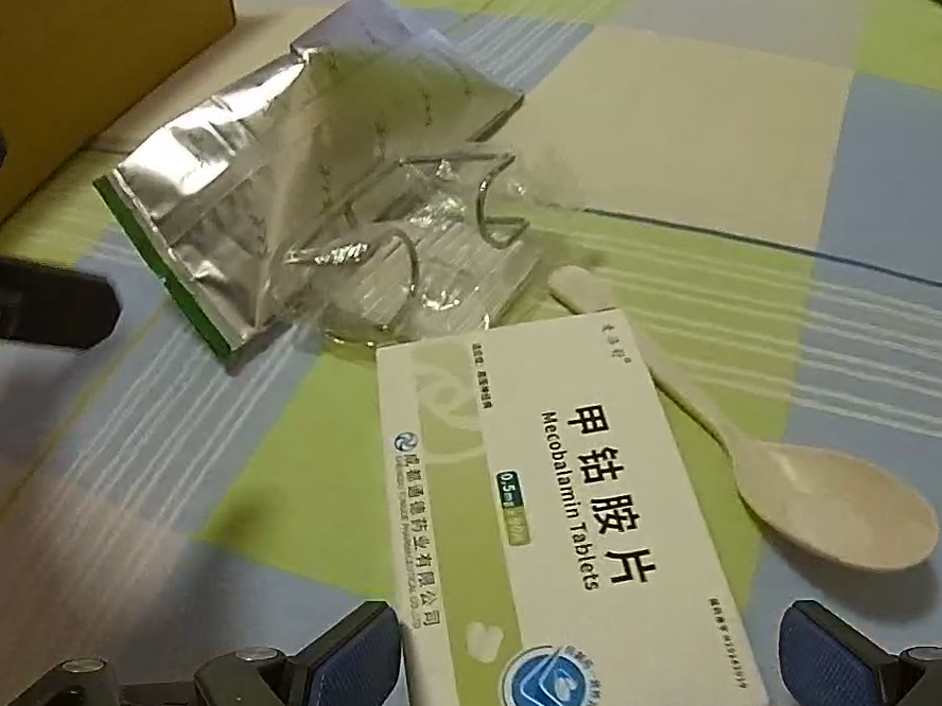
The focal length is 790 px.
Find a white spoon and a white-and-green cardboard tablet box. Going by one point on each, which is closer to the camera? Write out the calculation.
White spoon: at (835, 505), depth ≈ 19.2 cm
White-and-green cardboard tablet box: at (575, 643), depth ≈ 15.8 cm
Comparison: 15.8 < 19.2
Closer: white-and-green cardboard tablet box
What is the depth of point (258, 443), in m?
0.225
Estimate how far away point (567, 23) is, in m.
0.411
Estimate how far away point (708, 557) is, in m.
0.172
